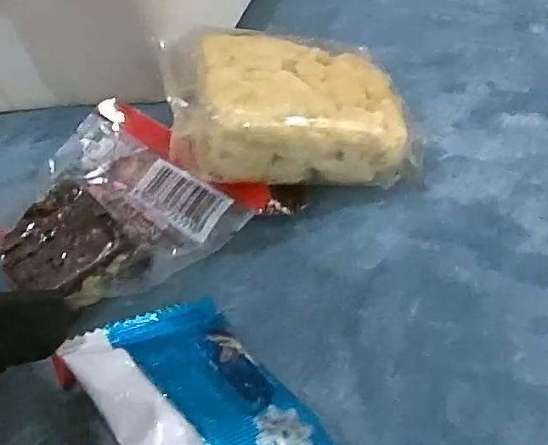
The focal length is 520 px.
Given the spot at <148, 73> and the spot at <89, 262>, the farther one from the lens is the spot at <148, 73>.
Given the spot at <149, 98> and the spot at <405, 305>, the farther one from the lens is the spot at <149, 98>.
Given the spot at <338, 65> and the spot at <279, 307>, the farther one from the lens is the spot at <338, 65>.
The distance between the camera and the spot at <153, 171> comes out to 18 centimeters.
